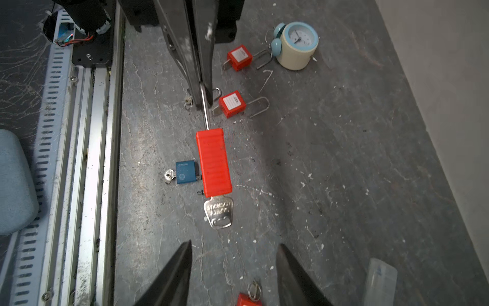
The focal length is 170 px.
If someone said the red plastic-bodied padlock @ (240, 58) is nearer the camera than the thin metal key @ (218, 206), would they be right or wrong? Wrong
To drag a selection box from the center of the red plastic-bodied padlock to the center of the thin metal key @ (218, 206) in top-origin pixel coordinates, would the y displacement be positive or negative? Positive
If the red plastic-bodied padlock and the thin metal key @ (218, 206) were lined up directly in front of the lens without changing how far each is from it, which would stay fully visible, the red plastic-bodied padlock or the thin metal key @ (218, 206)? The thin metal key
